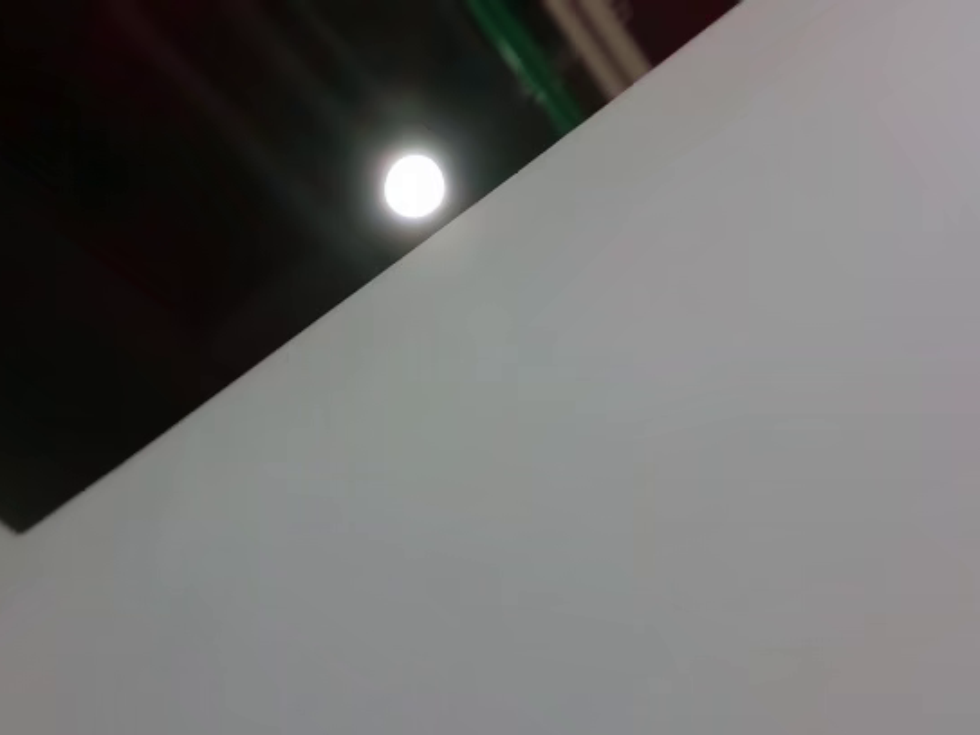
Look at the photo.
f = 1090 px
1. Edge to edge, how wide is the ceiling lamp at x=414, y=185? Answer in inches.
Approximately 8.4 inches
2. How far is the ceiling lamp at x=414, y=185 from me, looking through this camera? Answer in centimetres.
Approximately 379.0 centimetres
